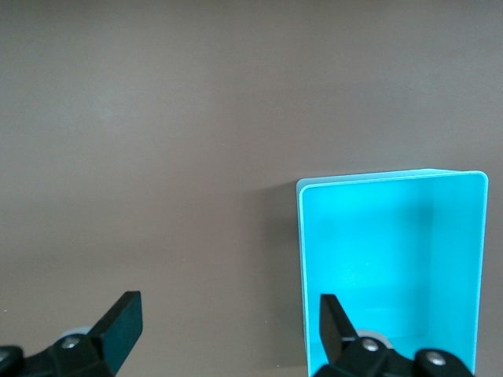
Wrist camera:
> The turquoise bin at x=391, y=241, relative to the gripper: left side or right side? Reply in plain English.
Right!
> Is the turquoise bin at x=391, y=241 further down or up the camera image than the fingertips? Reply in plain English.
The turquoise bin at x=391, y=241 is further up in the camera image.
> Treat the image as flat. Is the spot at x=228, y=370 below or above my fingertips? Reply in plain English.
The spot at x=228, y=370 appears below the fingertips in the image.
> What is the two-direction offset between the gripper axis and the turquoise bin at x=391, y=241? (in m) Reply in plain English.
It's 0.246 m to the right and 0.067 m down in the gripper's frame.
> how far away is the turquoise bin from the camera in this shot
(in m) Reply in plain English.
0.507 m, roughly.
